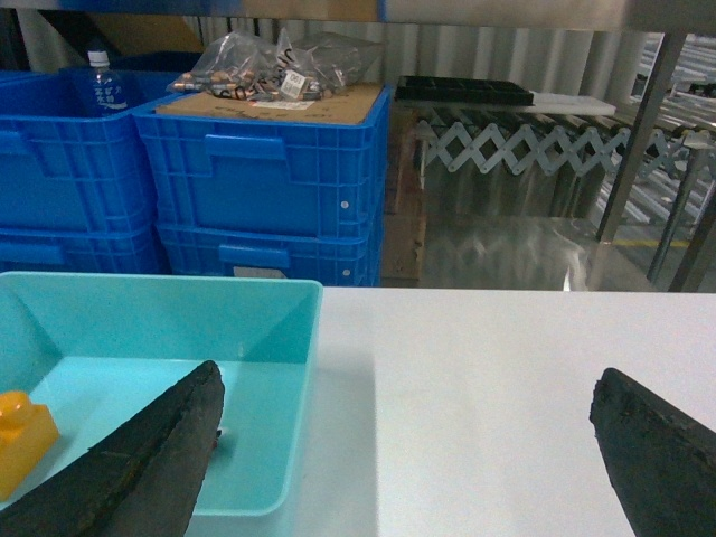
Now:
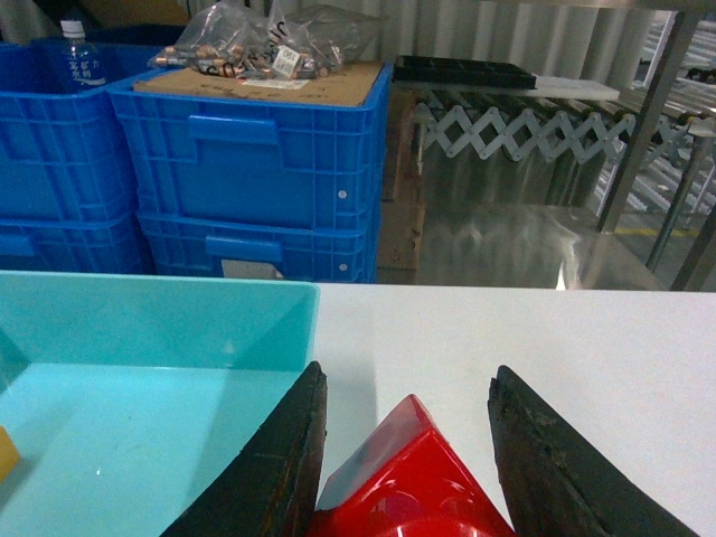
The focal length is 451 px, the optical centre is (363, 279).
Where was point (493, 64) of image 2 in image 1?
[493, 82]
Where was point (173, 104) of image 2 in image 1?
[191, 125]
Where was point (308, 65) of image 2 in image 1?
[313, 87]
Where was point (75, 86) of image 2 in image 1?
[99, 110]
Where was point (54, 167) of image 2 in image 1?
[84, 183]
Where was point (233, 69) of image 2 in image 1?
[244, 93]
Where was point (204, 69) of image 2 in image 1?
[217, 93]
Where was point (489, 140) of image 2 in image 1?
[489, 155]
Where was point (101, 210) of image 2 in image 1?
[124, 222]
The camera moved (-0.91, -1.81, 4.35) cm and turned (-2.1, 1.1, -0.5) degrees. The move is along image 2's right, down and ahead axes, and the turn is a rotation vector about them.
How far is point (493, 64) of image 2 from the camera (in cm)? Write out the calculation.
Same point in image 1: (493, 82)
Lens distortion: small
Corrected for the turn = (493, 82) rotated by (2.1, -1.1, 0.5) degrees = (488, 64)
Parallax in x = 488 - 493 = -5 px, too small to triangulate
Depth by eye ≈ 172.6 cm
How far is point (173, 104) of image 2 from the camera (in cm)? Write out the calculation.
Same point in image 1: (191, 125)
Lens distortion: small
Corrected for the turn = (191, 125) rotated by (2.1, -1.1, 0.5) degrees = (180, 103)
Parallax in x = 180 - 173 = 7 px, too small to triangulate
Depth by eye ≈ 52.5 cm
